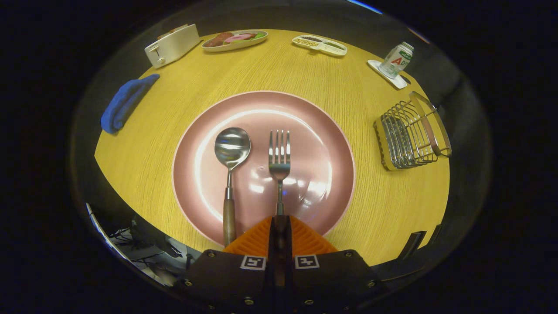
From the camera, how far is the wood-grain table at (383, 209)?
About 16.7 centimetres.
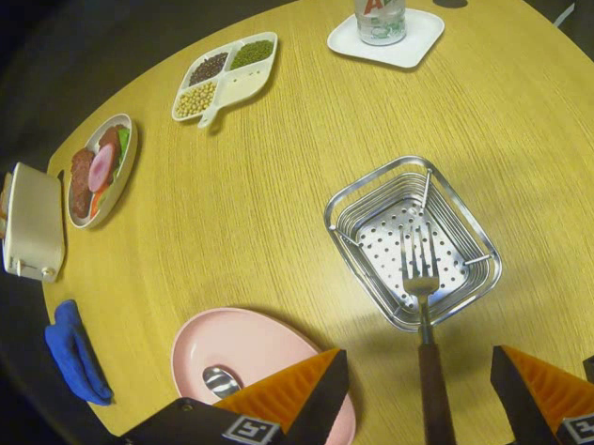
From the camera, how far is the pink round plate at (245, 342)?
About 27.3 centimetres.
